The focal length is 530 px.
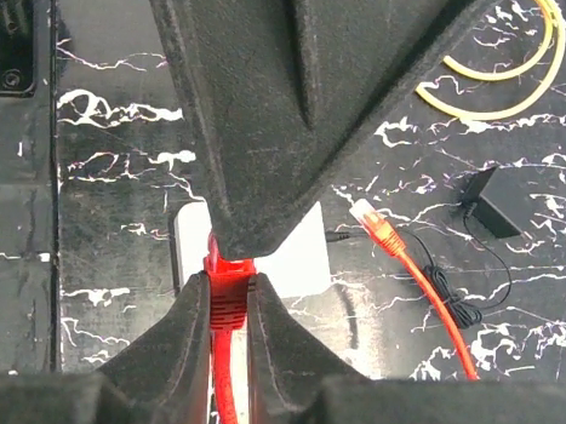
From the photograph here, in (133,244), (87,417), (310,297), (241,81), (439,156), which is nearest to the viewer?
(87,417)

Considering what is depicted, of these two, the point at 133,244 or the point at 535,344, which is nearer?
the point at 133,244

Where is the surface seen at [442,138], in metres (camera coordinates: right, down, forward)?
(0.134, -0.062, 0.458)

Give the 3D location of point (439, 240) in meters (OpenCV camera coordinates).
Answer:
(0.125, 0.023, 0.437)

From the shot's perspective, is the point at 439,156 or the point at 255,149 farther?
the point at 439,156

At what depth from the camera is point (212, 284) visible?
0.13 m

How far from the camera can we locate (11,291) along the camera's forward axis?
0.33 metres

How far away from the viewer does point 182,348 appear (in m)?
0.09

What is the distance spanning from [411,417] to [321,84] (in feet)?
0.24

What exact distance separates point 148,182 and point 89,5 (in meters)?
0.14

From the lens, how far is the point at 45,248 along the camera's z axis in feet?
1.11

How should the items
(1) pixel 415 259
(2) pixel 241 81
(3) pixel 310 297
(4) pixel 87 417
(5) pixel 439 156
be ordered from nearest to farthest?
(4) pixel 87 417
(2) pixel 241 81
(3) pixel 310 297
(1) pixel 415 259
(5) pixel 439 156

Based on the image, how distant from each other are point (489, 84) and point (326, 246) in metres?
0.22

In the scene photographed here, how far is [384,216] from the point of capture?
0.42 m

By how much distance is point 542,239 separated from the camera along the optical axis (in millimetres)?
472

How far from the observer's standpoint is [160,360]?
82 millimetres

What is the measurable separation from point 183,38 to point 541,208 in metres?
0.46

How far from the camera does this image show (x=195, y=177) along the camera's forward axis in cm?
38.1

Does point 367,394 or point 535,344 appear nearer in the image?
point 367,394

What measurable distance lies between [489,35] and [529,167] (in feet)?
0.42

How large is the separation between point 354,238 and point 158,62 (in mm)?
200

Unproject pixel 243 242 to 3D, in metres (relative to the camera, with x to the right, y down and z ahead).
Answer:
(-0.009, 0.007, 0.113)

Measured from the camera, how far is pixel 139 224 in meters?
0.36
